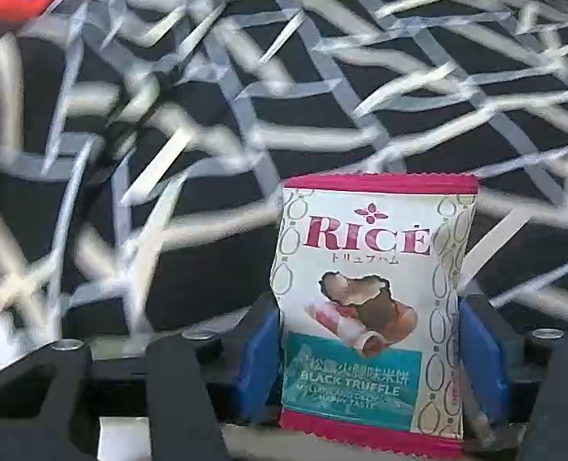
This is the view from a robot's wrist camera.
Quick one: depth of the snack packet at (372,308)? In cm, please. 13 cm
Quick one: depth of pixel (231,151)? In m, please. 0.33 m
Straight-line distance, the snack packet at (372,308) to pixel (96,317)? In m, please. 0.17 m
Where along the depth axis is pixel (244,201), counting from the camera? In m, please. 0.31 m
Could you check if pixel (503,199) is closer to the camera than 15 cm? no
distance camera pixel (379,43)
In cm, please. 41 cm
